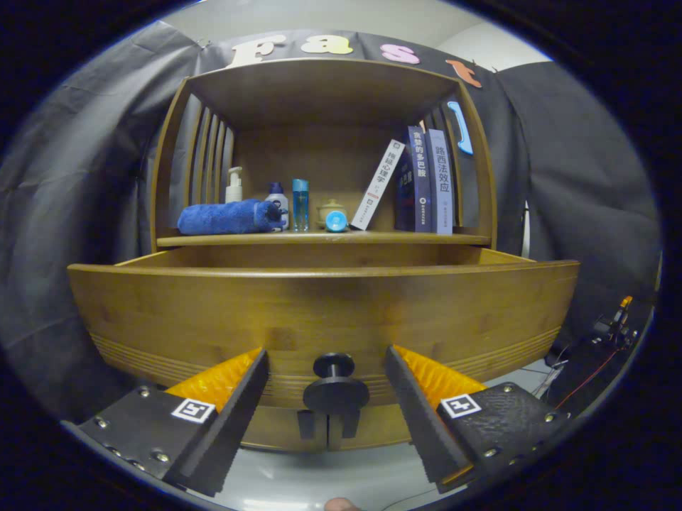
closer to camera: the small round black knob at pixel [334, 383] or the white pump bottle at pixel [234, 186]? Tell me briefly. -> The small round black knob is nearer the lens.
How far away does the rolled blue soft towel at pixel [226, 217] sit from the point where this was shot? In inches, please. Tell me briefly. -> It's 13.1 inches away.
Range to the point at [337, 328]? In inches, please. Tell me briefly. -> Approximately 5.3 inches.
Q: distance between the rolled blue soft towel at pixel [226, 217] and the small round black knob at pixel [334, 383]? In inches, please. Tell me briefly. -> Just about 12.7 inches.
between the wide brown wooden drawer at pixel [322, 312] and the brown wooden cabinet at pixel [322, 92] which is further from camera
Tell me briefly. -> That would be the brown wooden cabinet.
